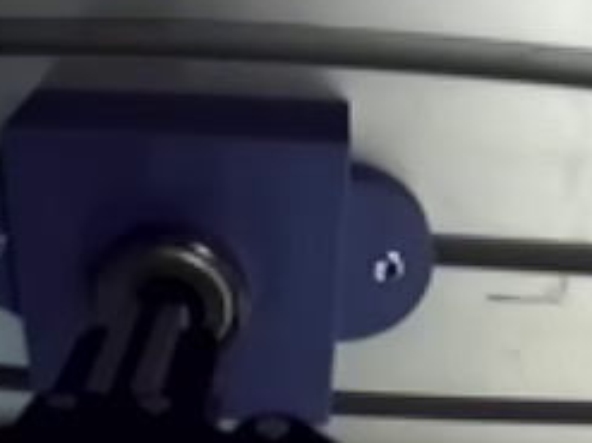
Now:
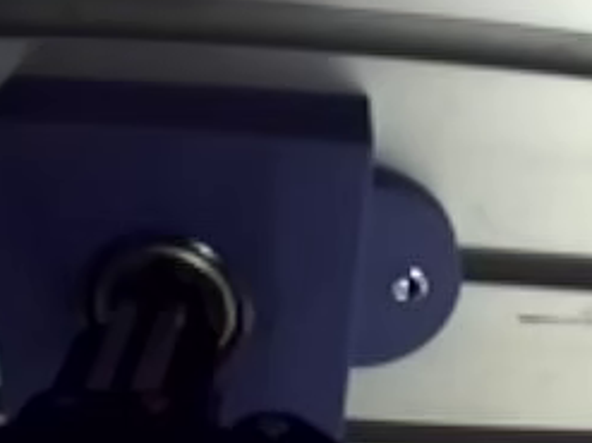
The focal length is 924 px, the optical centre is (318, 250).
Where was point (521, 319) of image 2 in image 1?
[489, 298]
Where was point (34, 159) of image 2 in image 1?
[60, 161]
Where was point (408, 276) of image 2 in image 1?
[386, 259]
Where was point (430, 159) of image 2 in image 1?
[403, 156]
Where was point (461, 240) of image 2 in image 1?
[433, 228]
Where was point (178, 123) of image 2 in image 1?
[184, 129]
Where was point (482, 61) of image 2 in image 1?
[449, 70]
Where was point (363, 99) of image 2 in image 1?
[343, 104]
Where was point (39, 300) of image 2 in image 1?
[64, 284]
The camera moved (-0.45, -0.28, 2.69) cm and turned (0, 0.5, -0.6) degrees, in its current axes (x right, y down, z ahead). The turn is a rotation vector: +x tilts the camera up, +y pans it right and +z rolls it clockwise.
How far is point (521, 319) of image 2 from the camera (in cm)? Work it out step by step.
Match in image 1: (489, 298)
Lens distortion: small
Corrected for the turn = (489, 298) rotated by (0, -0.5, 0.6) degrees = (480, 300)
Disparity in x = 480 − 521 = -41 px
Pixels from centre = 480 − 318 = 162 px
Depth = (focal length × move right − pixels from centre × move ahead) ÷ disparity = (924 × (-0.45) − 162 × 2.69) ÷ (-41) = (-415.8 − 435.78) ÷ (-41) = -851.58 ÷ (-41) = 20.8 cm
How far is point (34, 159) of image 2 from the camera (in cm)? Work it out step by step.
Match in image 1: (60, 161)
Lens distortion: too large to triangulate
Depth by eye ≈ 16.2 cm
